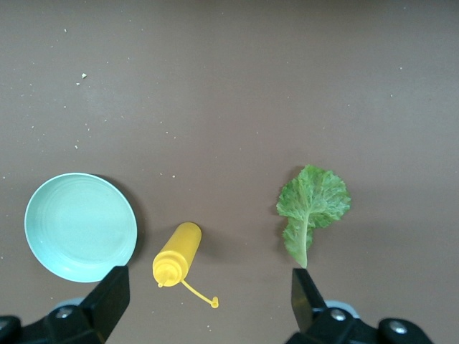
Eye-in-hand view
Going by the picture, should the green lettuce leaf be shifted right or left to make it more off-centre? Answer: Right
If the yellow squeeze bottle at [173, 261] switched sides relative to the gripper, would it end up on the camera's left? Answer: No
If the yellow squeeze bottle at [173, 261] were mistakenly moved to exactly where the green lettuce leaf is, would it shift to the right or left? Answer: Right
